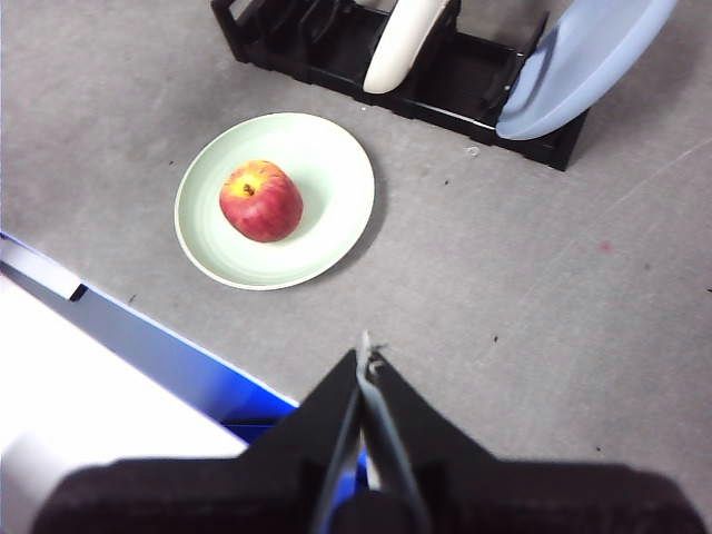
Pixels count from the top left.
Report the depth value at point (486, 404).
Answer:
41.7 centimetres
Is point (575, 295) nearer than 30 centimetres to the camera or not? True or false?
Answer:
false
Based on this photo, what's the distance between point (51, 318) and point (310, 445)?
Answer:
50.7 centimetres
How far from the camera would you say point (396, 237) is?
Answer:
48.7 centimetres
